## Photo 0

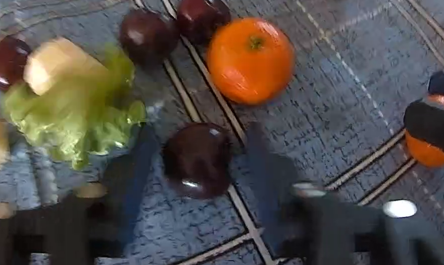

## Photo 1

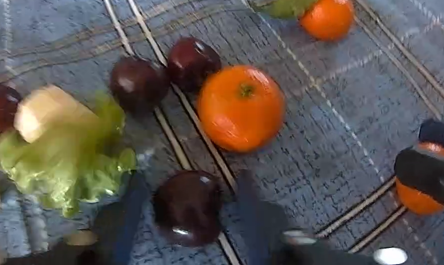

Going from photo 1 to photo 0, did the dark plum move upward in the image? Yes.
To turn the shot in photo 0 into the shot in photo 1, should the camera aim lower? No.
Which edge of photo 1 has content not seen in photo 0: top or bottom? Top.
